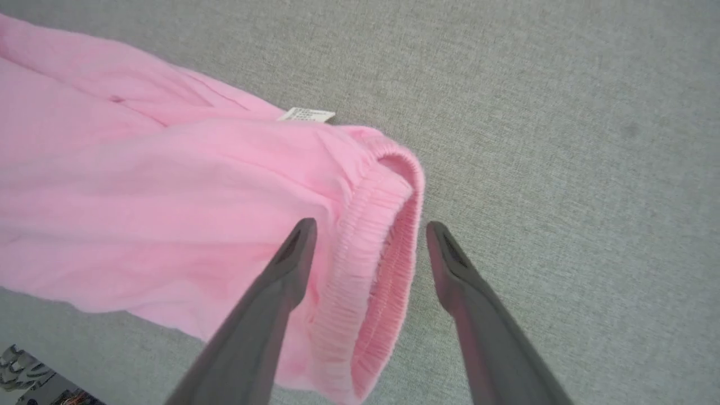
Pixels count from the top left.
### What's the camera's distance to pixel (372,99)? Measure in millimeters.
162 millimeters.

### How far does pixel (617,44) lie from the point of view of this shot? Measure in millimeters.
155 millimeters.

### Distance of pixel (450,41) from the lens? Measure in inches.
6.3 inches.

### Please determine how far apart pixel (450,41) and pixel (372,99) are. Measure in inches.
2.2 inches.

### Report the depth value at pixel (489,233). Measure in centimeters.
14.9 centimeters.

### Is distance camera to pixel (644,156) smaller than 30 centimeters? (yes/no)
Yes.

